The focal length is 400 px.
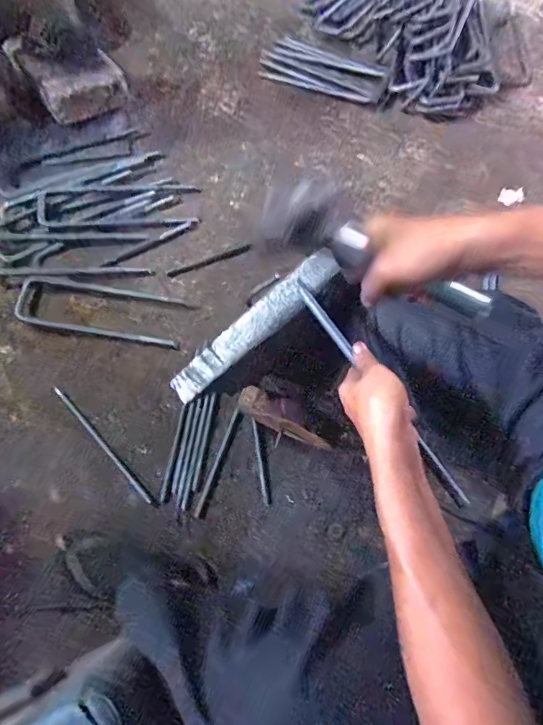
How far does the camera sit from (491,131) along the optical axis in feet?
3.35

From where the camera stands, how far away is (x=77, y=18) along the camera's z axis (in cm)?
107.1

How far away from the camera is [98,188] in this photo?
0.98 meters

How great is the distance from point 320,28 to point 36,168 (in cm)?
87.5

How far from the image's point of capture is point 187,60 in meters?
1.15

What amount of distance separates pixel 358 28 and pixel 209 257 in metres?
0.81

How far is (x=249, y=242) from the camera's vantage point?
931mm

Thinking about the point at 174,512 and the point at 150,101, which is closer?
the point at 174,512

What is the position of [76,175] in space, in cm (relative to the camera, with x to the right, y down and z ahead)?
(-47.1, -45.0, 99.9)

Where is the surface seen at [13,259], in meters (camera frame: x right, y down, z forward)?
(-0.563, -0.222, 0.897)

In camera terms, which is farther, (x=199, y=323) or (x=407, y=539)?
(x=199, y=323)

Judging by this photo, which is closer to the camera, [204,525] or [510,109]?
[204,525]

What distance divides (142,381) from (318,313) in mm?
494

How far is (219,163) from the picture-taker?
1.03m

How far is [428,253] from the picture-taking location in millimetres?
340

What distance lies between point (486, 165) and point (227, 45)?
2.615 ft

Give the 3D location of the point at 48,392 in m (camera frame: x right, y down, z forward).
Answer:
(-0.451, 0.062, 0.819)

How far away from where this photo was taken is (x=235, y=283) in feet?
2.93

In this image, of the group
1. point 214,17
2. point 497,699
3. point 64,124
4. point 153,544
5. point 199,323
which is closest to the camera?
point 497,699

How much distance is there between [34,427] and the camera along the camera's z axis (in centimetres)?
78.3

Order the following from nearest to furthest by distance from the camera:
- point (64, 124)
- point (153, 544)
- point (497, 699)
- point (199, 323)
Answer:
point (497, 699) → point (153, 544) → point (199, 323) → point (64, 124)

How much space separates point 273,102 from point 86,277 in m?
0.68

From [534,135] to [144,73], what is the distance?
1.03 m
